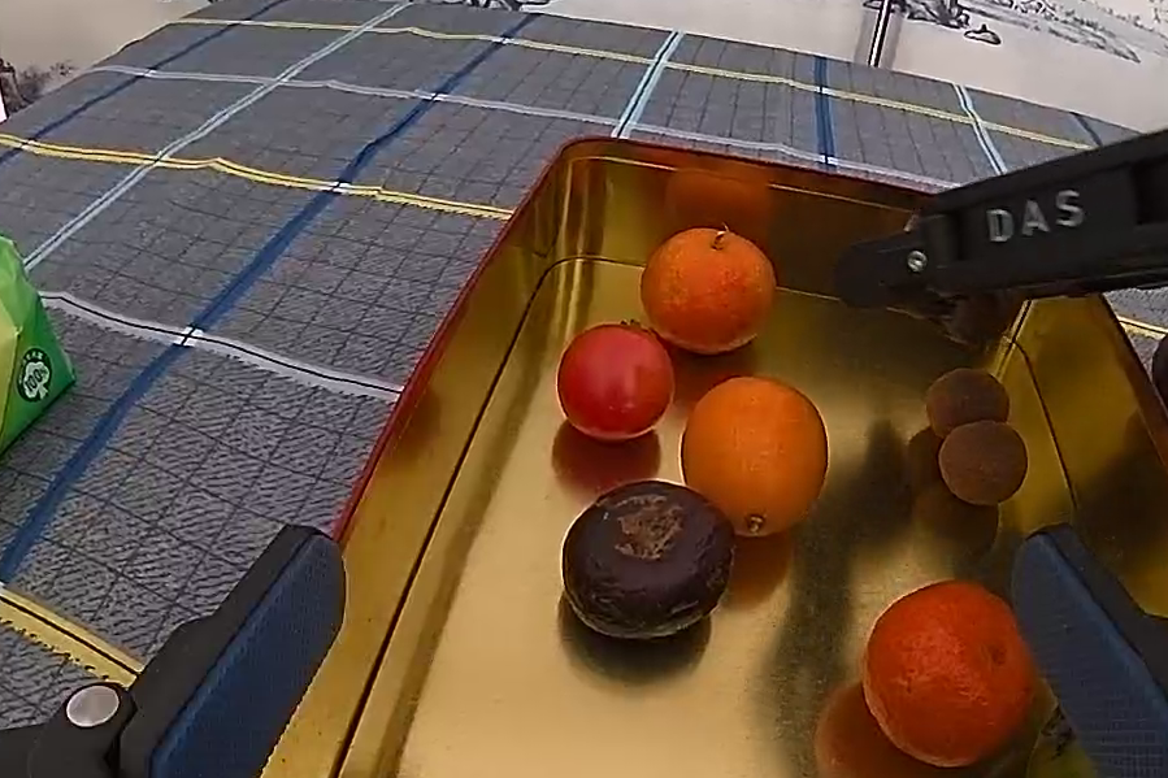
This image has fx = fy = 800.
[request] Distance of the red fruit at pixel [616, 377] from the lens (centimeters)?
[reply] 20.1 centimeters or so.
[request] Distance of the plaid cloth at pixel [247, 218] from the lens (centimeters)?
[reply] 28.4 centimeters or so.
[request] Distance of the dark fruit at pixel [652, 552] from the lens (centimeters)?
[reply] 15.8 centimeters or so.
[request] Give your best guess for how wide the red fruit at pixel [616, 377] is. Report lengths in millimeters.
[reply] roughly 30 millimeters
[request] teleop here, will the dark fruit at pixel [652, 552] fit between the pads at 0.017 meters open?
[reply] No
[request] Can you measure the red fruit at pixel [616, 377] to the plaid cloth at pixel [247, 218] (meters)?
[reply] Just about 0.185 meters.
